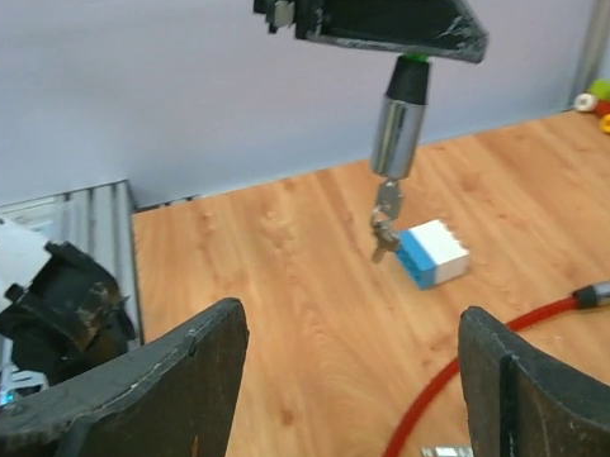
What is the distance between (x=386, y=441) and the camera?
46.4cm

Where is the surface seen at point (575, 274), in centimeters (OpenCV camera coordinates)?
(30.4, 5.1, 57.8)

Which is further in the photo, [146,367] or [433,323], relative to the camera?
[433,323]

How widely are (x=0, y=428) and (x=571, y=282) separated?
1.978 ft

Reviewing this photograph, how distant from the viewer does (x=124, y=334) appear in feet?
1.800

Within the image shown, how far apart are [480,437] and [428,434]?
38.1 centimetres

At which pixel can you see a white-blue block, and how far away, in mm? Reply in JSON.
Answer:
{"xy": [433, 253], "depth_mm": 579}

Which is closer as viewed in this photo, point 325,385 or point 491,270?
point 325,385

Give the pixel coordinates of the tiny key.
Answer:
[383, 228]

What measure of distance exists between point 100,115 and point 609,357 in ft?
2.109

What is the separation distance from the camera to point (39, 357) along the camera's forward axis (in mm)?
451

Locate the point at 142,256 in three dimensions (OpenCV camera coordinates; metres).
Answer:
(-0.188, 0.034, 0.668)

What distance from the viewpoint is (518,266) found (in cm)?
59.5

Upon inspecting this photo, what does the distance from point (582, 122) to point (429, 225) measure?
1.222 feet

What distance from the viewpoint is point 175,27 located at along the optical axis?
0.659 meters

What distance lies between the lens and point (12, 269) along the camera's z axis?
43.2 centimetres

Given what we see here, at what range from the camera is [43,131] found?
703 millimetres

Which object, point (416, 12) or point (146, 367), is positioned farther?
point (416, 12)

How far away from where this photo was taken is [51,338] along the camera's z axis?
1.445 feet

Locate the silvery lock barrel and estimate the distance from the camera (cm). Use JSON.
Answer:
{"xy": [396, 137], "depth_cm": 26.3}
